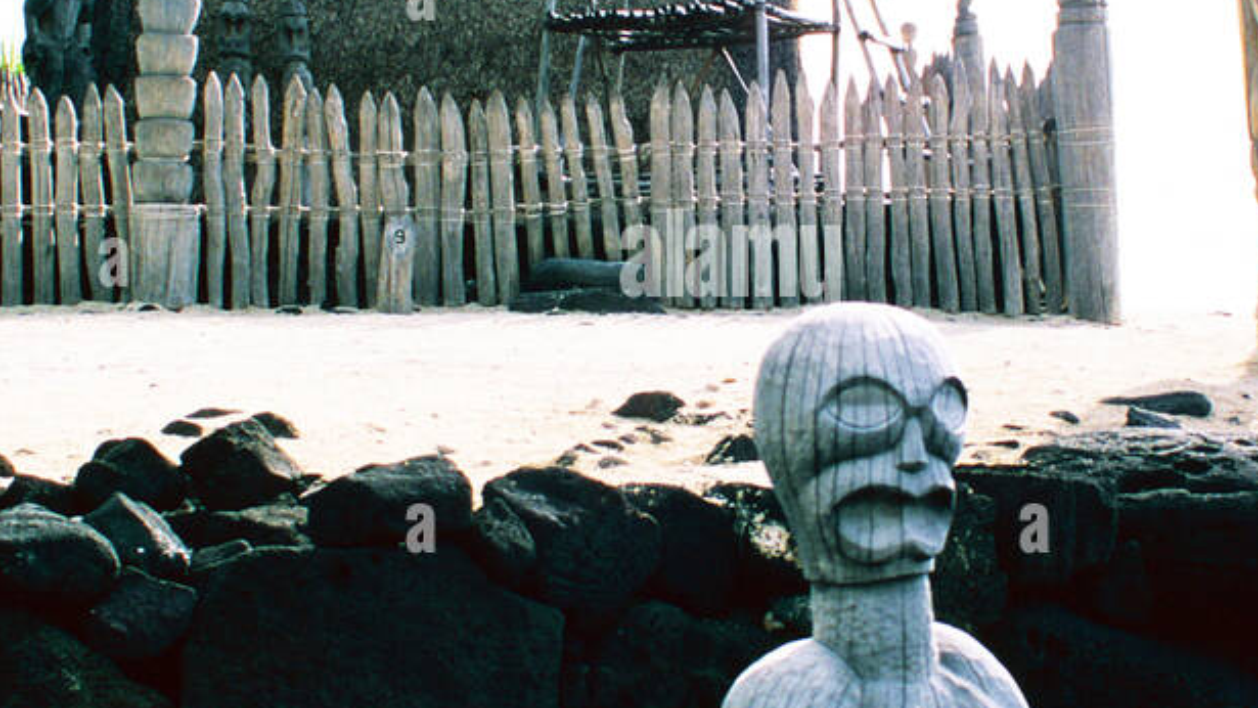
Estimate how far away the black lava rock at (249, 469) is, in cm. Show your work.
Edges: (184, 480), (288, 451)
Actual size: about 29.3 cm
Size in pixels = sqrt((288 - 184)^2 + (480 - 451)^2) = 108 px
Focal length: about 2180 px
Depth = focal length * actual size / size in pixels = 2180 * 29.3 / 108 = 591.4 cm
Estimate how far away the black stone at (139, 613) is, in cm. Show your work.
Edges: (174, 580), (116, 662)
Actual size: about 24.8 cm
Size in pixels = sqrt((174 - 116)^2 + (662 - 580)^2) = 100 px
Depth = focal length * actual size / size in pixels = 2180 * 24.8 / 100 = 540.6 cm
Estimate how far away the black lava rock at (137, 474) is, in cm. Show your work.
Edges: (76, 477), (185, 485)
Actual size: about 29.6 cm
Size in pixels = sqrt((185 - 76)^2 + (485 - 477)^2) = 109 px
Depth = focal length * actual size / size in pixels = 2180 * 29.6 / 109 = 592.0 cm
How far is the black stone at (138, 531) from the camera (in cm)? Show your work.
Edges: (110, 495), (180, 580)
Actual size: about 27.9 cm
Size in pixels = sqrt((180 - 110)^2 + (580 - 495)^2) = 110 px
Depth = focal length * actual size / size in pixels = 2180 * 27.9 / 110 = 552.9 cm
